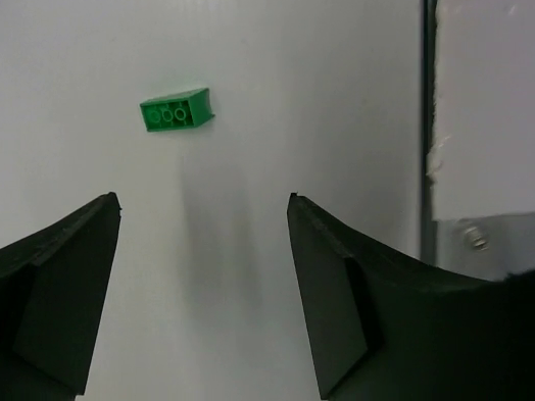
fingertip plane to the small green plastic brick ... 6.4 cm
L/R of the small green plastic brick w.r.t. gripper ... left
